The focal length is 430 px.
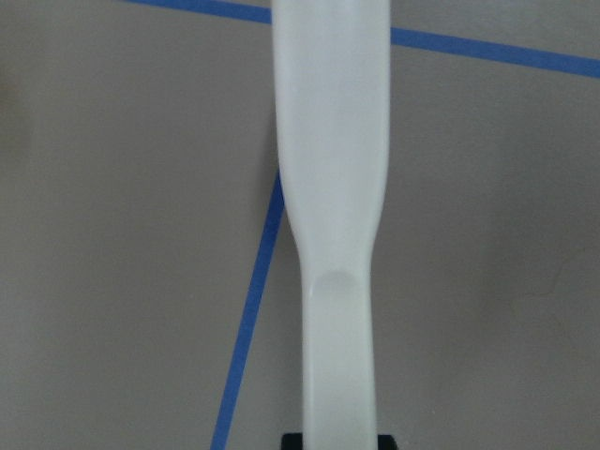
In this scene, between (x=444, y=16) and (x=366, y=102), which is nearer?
(x=366, y=102)

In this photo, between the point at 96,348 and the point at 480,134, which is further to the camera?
the point at 96,348

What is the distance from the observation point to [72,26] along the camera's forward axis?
314 mm

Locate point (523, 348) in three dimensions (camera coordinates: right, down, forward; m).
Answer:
(0.134, 0.075, 0.260)

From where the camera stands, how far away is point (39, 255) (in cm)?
32.3

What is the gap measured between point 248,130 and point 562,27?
19.9 cm

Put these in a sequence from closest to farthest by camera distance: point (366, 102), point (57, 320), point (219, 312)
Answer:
point (366, 102), point (219, 312), point (57, 320)

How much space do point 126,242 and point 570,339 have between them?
294 mm

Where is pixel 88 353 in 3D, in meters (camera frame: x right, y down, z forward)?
(-0.155, 0.095, 0.317)

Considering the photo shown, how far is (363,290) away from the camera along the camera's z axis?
0.14 metres

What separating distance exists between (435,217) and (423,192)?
0.02 meters

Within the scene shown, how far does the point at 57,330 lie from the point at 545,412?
33.5cm

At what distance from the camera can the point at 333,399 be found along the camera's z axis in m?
0.14

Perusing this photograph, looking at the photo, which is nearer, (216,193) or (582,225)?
(582,225)

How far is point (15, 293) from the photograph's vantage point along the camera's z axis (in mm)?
328

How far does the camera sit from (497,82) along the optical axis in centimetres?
25.9

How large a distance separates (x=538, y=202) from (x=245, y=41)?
211 millimetres

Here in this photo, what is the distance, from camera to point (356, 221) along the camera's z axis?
143 mm

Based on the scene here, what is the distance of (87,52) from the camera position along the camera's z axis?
0.31 metres

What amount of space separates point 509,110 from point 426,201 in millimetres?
72

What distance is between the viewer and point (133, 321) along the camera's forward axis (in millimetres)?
309

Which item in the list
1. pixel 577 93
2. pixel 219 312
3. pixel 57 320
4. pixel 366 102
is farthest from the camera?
pixel 57 320

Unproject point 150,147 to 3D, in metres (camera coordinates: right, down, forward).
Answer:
(-0.106, -0.053, 0.304)
